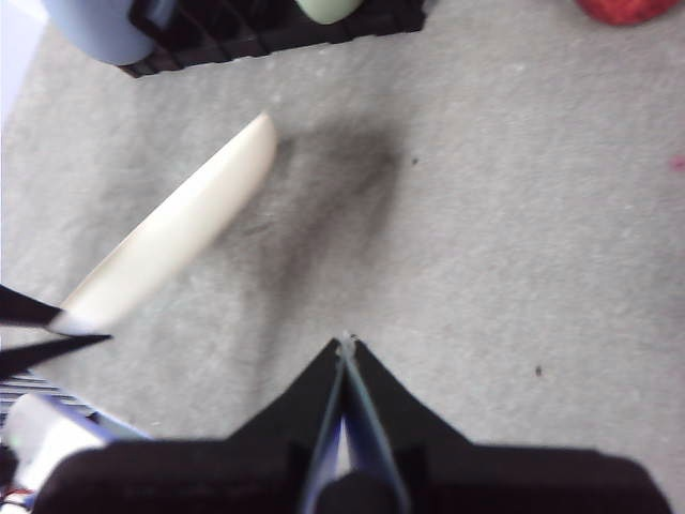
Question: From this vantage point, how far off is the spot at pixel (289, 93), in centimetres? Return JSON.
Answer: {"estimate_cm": 44.5}

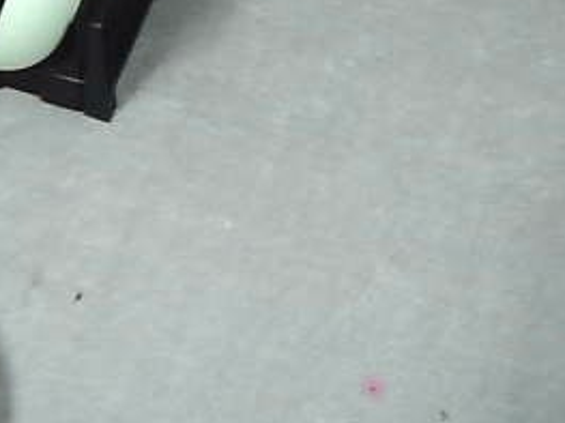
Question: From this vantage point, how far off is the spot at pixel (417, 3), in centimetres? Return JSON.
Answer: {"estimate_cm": 62.4}

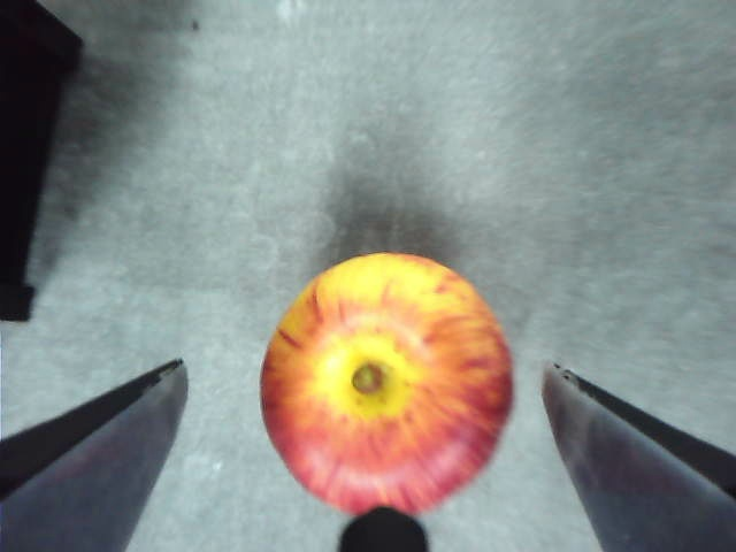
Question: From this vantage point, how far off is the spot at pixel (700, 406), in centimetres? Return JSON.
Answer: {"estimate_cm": 18.3}

